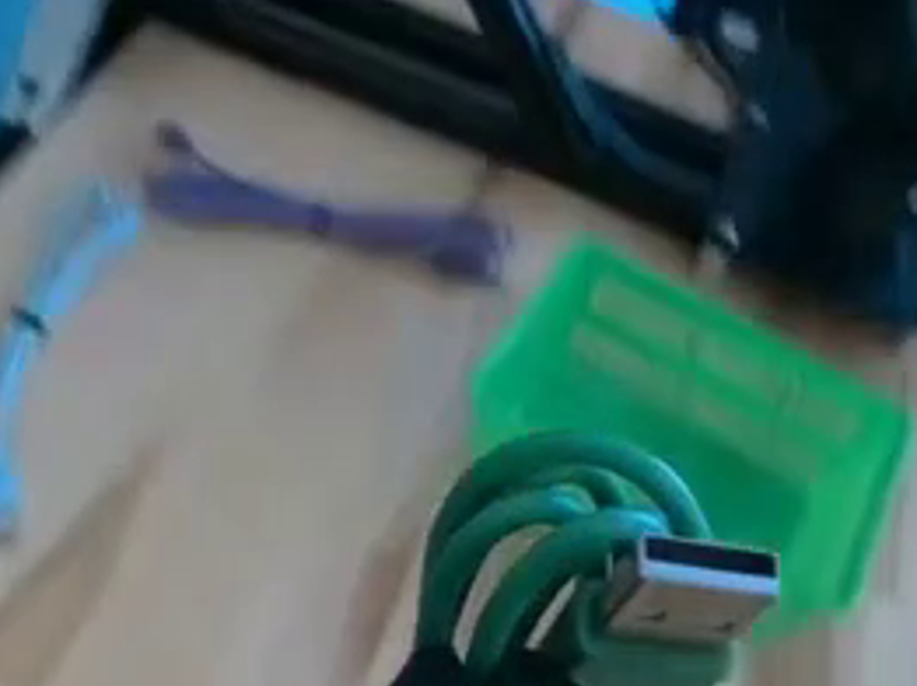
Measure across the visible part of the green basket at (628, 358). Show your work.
Physical size ≈ 16.0 cm
Edges: (518, 316), (874, 550)
Size in pixels = √((874 − 518)² + (550 − 316)²) = 426 px
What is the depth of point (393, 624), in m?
0.407
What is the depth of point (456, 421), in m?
0.468
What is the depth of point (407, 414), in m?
0.463
